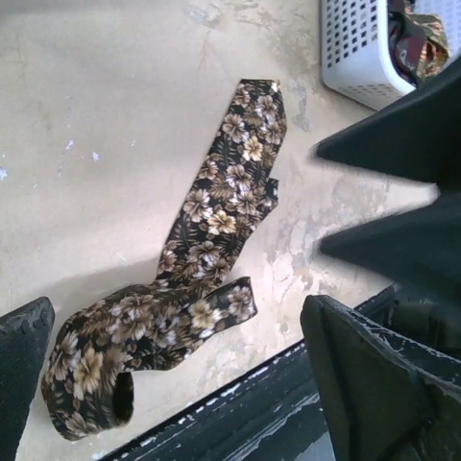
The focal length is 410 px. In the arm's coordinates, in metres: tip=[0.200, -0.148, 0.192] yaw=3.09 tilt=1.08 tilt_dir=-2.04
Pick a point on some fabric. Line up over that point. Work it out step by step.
Fabric: pixel (148, 326)
Spot straight below the gripper: (34, 290)
Error right in the image ~ 0.051 m
Error up in the image ~ -0.021 m
Image right, in the arm's axes = (cos(yaw), sin(yaw)) = (cos(3.09), sin(3.09)) = (-0.999, 0.052)
Image up, in the arm's axes = (-sin(yaw), cos(yaw)) = (-0.052, -0.999)
Move = error right * image right + error up * image up = 0.051 * (-0.999, 0.052) + (-0.021) * (-0.052, -0.999) = (-0.050, 0.024) m
Target = tip + move = (0.200, -0.148) + (-0.050, 0.024) = (0.150, -0.124) m
Distance to move = sqrt((-0.050)**2 + 0.024**2) = 0.055 m
Lined up to begin with (within 0.02 m)? 0.055 >= 0.02, so no
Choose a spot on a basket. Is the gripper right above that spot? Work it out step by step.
Basket: pixel (360, 74)
Spot straight below the gripper: (34, 290)
Error right in the image ~ 0.321 m
Error up in the image ~ 0.239 m
Image right, in the arm's axes = (cos(yaw), sin(yaw)) = (cos(3.09), sin(3.09)) = (-0.999, 0.052)
Image up, in the arm's axes = (-sin(yaw), cos(yaw)) = (-0.052, -0.999)
Move = error right * image right + error up * image up = 0.321 * (-0.999, 0.052) + 0.239 * (-0.052, -0.999) = (-0.333, -0.222) m
Target = tip + move = (0.200, -0.148) + (-0.333, -0.222) = (-0.133, -0.370) m
Distance to move = sqrt((-0.333)**2 + (-0.222)**2) = 0.400 m
Lined up (within 0.02 m)? 0.400 >= 0.02, so no
